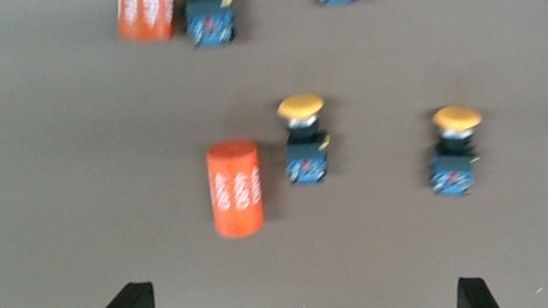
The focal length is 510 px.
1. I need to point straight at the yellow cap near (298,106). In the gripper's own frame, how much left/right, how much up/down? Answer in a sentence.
Aligning the claw with the yellow cap near (298,106) in gripper coordinates takes 0.029 meters left and 0.029 meters up.
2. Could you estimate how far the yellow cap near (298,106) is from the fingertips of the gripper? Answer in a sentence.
The yellow cap near (298,106) lies roughly 0.300 meters from the fingertips.
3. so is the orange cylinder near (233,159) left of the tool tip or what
Yes
